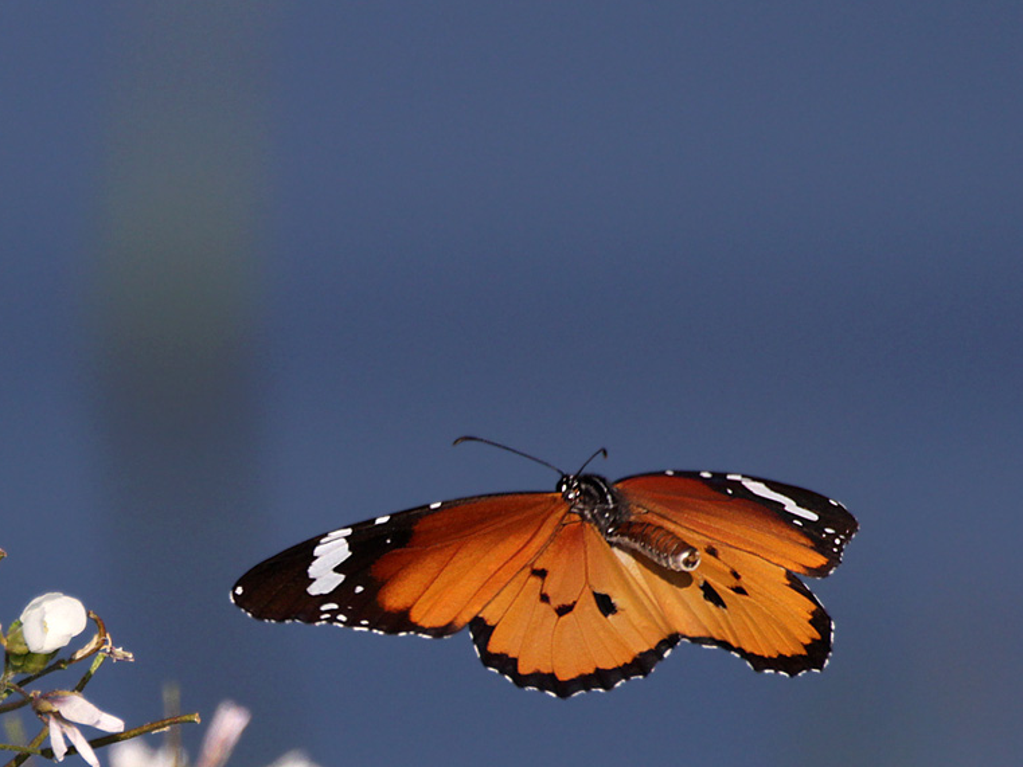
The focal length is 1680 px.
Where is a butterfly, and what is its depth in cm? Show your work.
Location: (578, 574)
Edge pixels: (233, 590), (838, 562)
Span in pixels = sqrt((838 - 233)^2 + (590 - 562)^2) = 606 px
True span ≈ 7.6 cm
Depth = focal length * true span / span in pixels = 1680 * 7.6 / 606 = 21.1 cm
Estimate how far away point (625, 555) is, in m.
0.22
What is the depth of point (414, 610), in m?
0.21
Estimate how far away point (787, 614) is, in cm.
21.1
